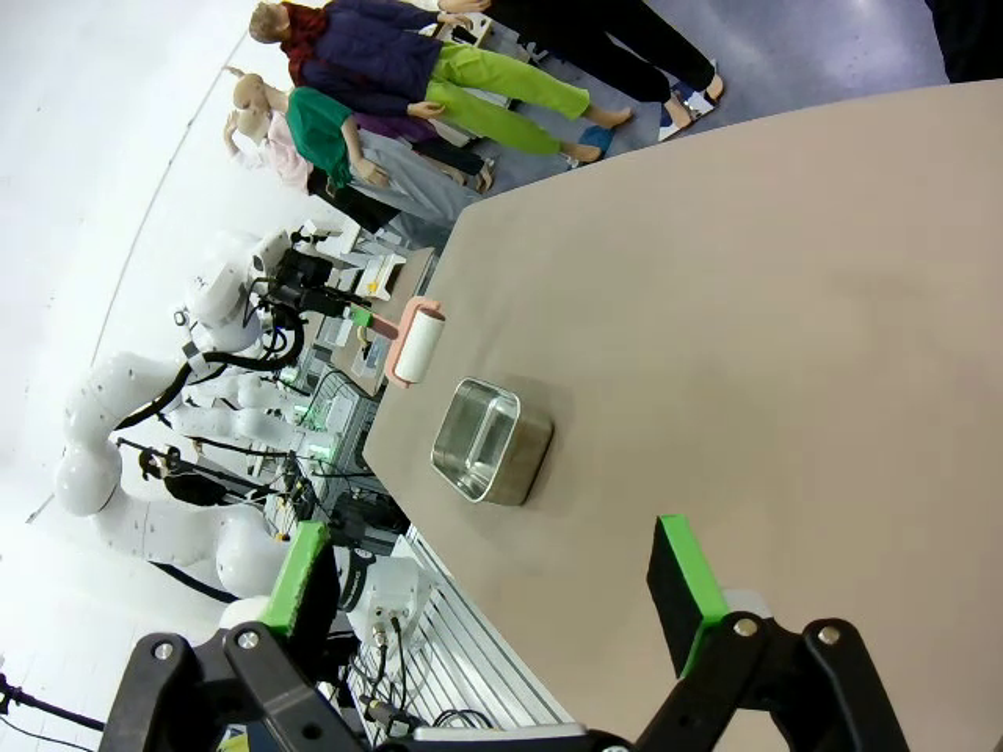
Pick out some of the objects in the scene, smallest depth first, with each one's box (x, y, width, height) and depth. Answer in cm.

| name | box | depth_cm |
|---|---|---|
| metal rectangular container | [431, 378, 122, 128] | 73.8 |
| mannequin | [409, 0, 315, 141] | 187.5 |
| mannequin | [249, 0, 384, 163] | 215.0 |
| mannequin | [234, 74, 246, 155] | 231.7 |

